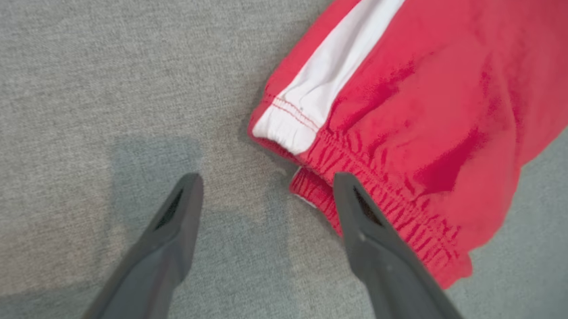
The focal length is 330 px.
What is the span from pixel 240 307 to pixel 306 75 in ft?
0.373

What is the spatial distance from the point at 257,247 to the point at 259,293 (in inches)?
0.89

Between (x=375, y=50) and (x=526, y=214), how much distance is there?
7.04 inches

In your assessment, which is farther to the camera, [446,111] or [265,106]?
[446,111]

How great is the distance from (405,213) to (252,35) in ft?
0.371

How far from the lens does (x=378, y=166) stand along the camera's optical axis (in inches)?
5.96

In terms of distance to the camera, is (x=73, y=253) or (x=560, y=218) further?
(x=560, y=218)

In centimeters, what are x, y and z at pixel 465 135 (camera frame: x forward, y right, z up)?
(17.5, 9.4, 1.2)

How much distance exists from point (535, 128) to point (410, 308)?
0.202m

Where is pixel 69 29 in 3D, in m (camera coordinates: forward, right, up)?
(0.137, -0.093, 0.056)

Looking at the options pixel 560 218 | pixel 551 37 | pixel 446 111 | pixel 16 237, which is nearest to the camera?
pixel 16 237

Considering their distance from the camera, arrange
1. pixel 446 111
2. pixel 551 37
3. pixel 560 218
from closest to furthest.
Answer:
pixel 446 111 < pixel 551 37 < pixel 560 218

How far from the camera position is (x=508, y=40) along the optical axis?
0.659ft

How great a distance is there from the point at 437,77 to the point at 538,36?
102 millimetres

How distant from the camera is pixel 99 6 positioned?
141 millimetres

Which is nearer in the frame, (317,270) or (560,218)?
(317,270)

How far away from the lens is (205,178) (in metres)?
0.157

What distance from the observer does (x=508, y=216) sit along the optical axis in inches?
9.29

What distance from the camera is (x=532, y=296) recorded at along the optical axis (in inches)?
10.03

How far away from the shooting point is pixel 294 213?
173 millimetres

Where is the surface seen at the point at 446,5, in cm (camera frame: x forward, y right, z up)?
(18.4, 9.2, 8.7)

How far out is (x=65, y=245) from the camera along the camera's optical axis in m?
0.136

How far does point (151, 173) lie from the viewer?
0.486 ft
